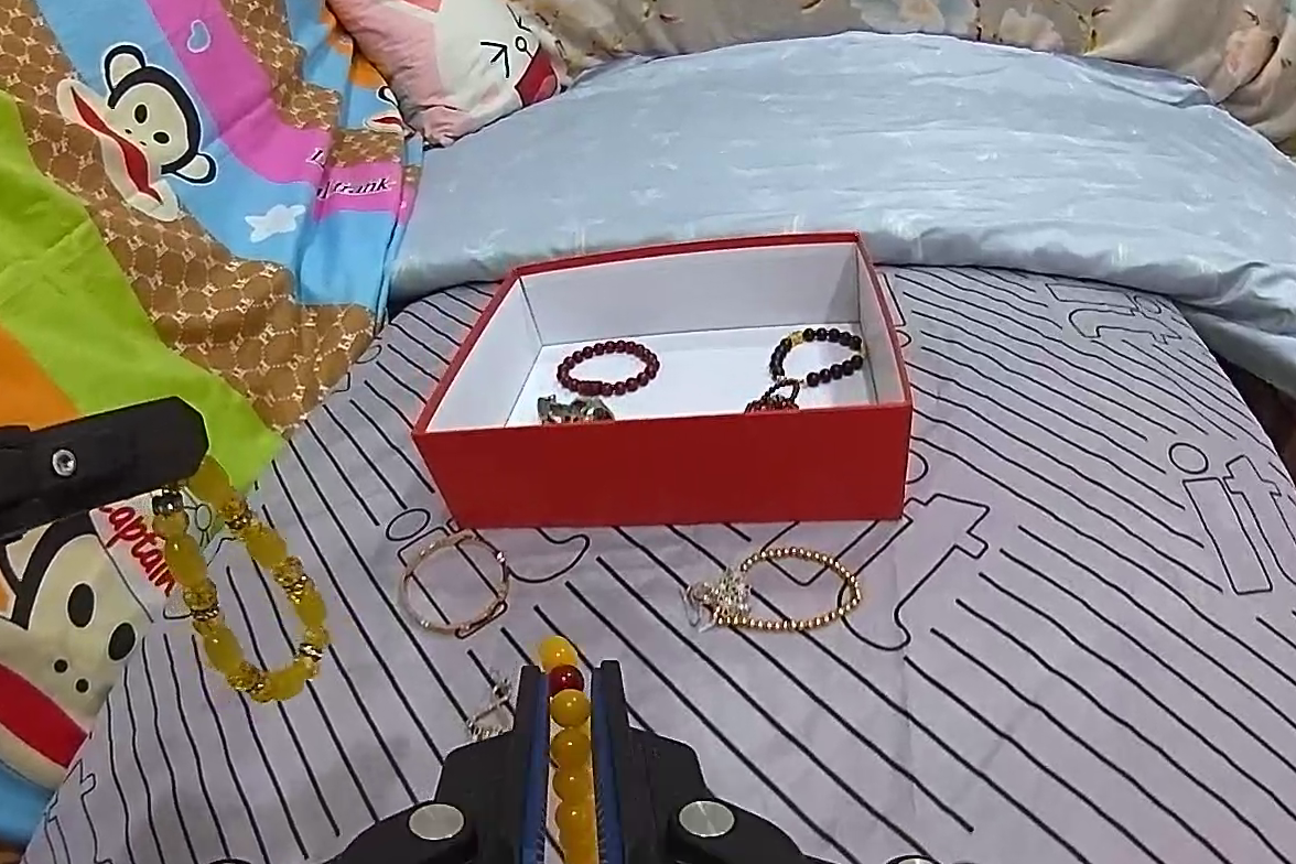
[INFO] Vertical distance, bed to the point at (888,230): 2.8 centimeters
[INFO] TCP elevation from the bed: 12.4 centimeters
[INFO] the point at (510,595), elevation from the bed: 0.0 centimeters
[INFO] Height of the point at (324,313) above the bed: 2.4 centimeters
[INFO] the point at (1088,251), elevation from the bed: 2.3 centimeters
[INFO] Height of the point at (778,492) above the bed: 2.0 centimeters
